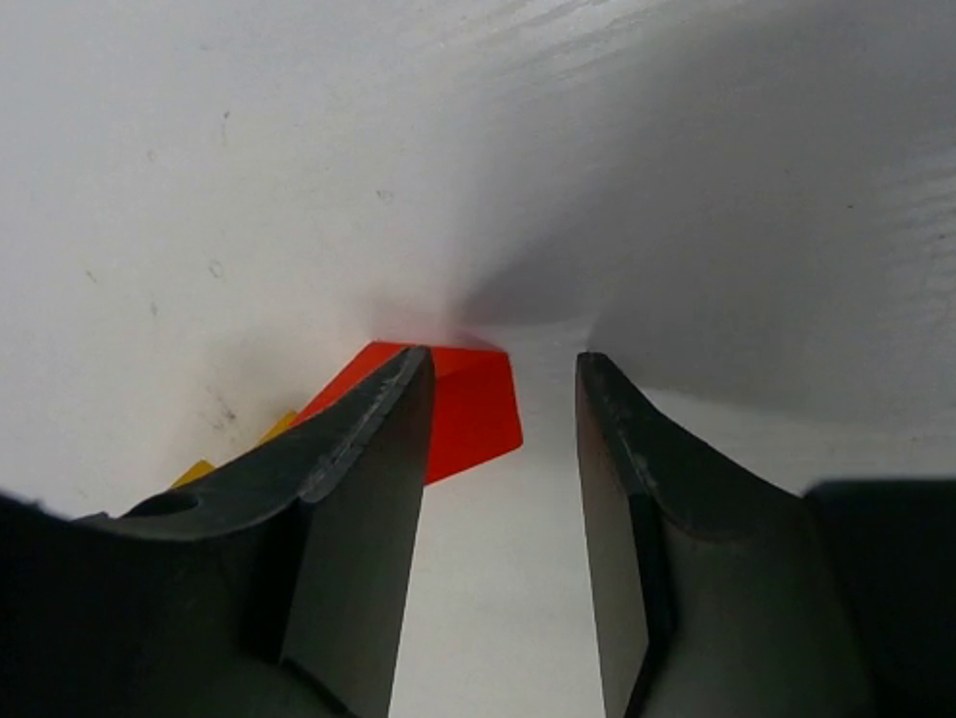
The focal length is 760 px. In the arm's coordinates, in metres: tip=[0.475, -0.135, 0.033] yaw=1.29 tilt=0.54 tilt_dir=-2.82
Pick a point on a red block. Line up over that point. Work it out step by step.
Red block: pixel (476, 420)
Spot straight below the gripper: (515, 347)
Offset right in the picture ≈ -0.006 m
Offset up in the picture ≈ -0.013 m
Picture right, in the arm's axes = (cos(yaw), sin(yaw)) = (cos(1.29), sin(1.29)) = (0.277, 0.961)
Picture up, in the arm's axes = (-sin(yaw), cos(yaw)) = (-0.961, 0.277)
Move = offset right × picture right + offset up × picture up = -0.006 × (0.277, 0.961) + (-0.013) × (-0.961, 0.277) = (0.011, -0.009) m
New position = tip + move = (0.475, -0.135) + (0.011, -0.009) = (0.486, -0.144) m
Length of the move = √(0.011² + (-0.009)²) = 0.014 m
Lined up before moving (within 0.02 m)? 0.014 < 0.02, so yes
